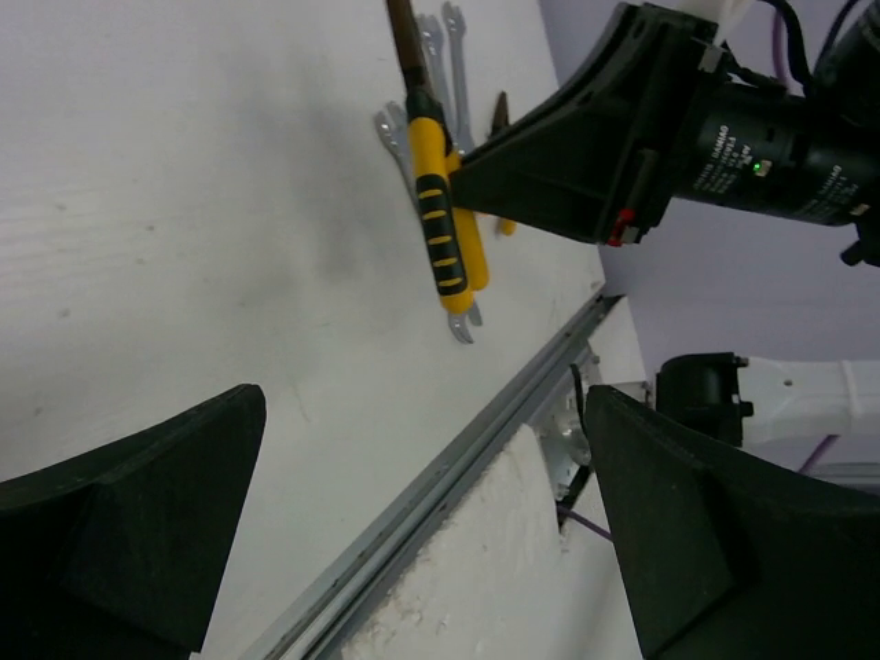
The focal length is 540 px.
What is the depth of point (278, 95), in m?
0.292
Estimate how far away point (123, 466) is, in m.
0.088
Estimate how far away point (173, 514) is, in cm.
10.1
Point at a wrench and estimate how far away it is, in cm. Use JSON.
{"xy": [457, 26], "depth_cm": 47.2}
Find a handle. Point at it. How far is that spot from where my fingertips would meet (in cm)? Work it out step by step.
Where the fingertips would meet: at (422, 396), depth: about 14.9 cm
Handle: at (429, 143), depth: about 22.2 cm
Forward = object depth - fingertip depth = 22.2 - 14.9 = 7.3 cm
Right of the fingertips: about 0.0 cm
Down from the fingertips: about -9.7 cm
Distance = sqrt(forward^2 + right^2 + down^2) = sqrt(7.3^2 + 0.0^2 + (-9.7)^2) = 12.1 cm
